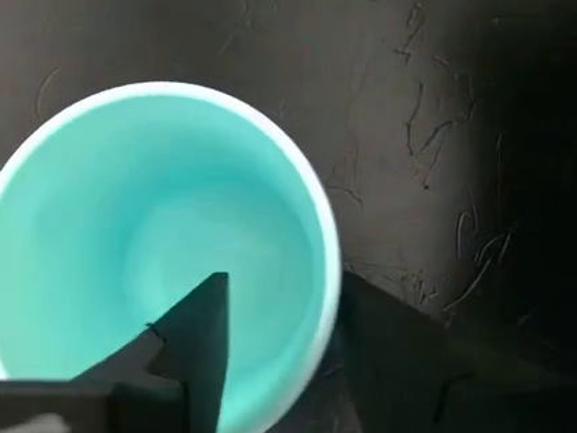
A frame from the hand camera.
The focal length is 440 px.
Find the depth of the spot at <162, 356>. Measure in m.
0.062
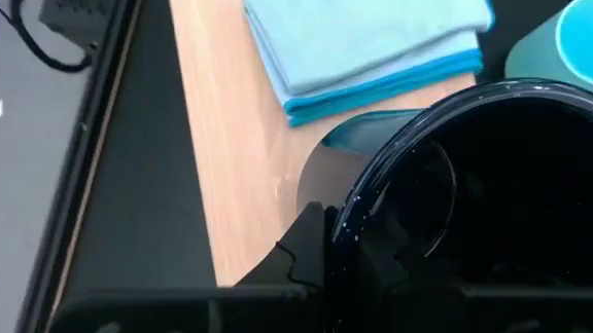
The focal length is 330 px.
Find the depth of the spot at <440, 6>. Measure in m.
0.213
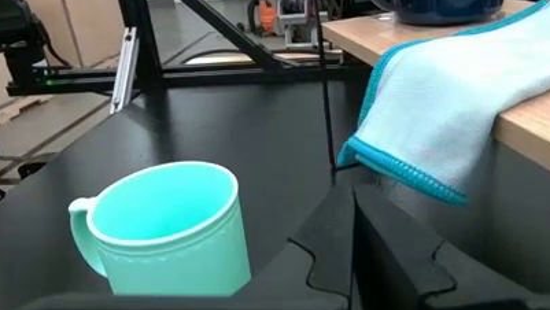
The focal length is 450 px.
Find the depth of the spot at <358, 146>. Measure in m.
0.239
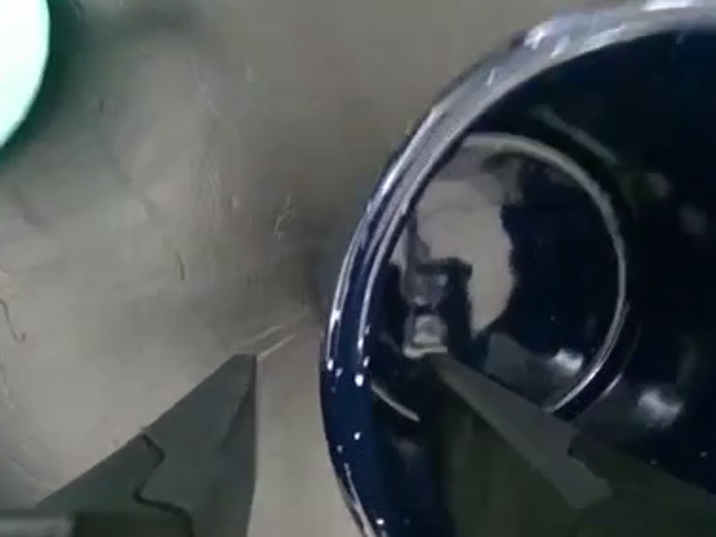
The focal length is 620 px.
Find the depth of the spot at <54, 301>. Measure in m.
0.163
